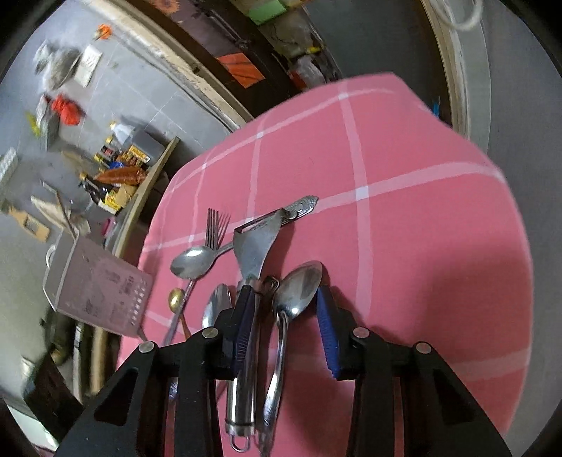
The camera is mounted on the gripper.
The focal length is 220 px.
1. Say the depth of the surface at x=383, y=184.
The depth is 115 mm.
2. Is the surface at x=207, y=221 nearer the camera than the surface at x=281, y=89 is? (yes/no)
yes
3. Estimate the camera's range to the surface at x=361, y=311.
It's 93 mm away.
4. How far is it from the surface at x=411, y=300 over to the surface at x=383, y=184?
Estimated: 68 mm.
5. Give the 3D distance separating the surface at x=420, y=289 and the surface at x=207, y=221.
Approximately 208 mm.
